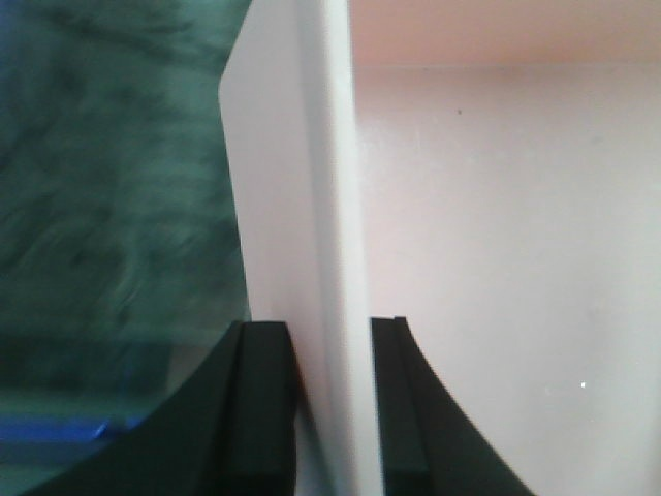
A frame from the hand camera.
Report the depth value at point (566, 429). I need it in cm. It's about 22.4 cm away.
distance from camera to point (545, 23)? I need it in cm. Its depth is about 19.7 cm.
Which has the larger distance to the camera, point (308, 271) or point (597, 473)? Point (597, 473), it's more distant.
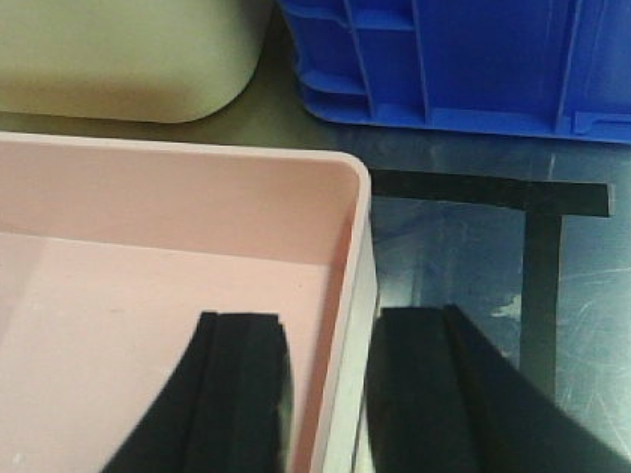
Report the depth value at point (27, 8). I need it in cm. It's about 33.5 cm away.
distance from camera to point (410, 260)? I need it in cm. Its depth is about 38.2 cm.
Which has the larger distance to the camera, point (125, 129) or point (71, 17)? Point (125, 129), it's more distant.
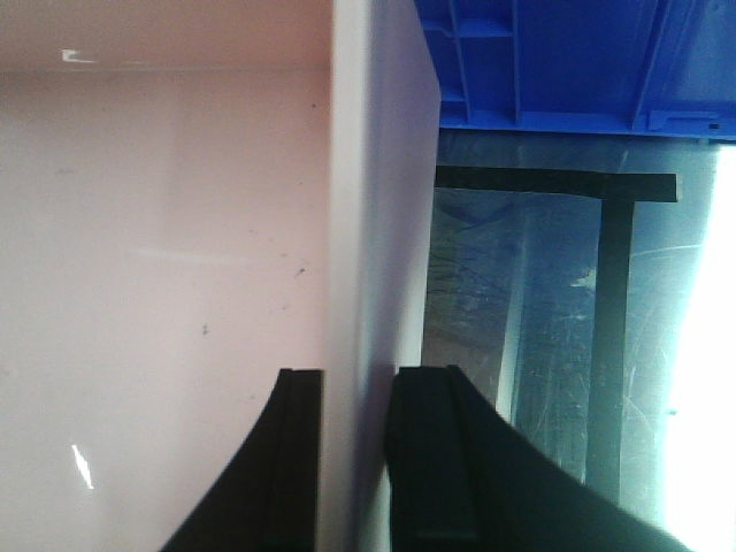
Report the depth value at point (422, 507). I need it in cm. It's about 7.1 cm away.
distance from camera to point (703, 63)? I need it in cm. Its depth is about 30.3 cm.
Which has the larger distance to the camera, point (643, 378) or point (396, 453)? Point (643, 378), it's more distant.
